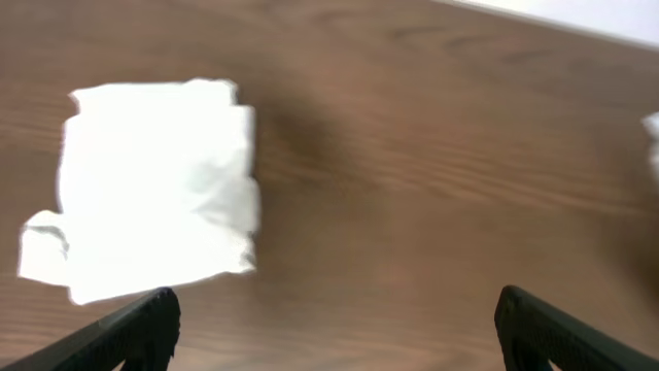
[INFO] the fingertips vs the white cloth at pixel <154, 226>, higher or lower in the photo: lower
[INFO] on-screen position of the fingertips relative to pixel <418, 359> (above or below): above
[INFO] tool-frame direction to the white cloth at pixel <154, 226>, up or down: down
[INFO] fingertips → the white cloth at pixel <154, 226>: 262 mm
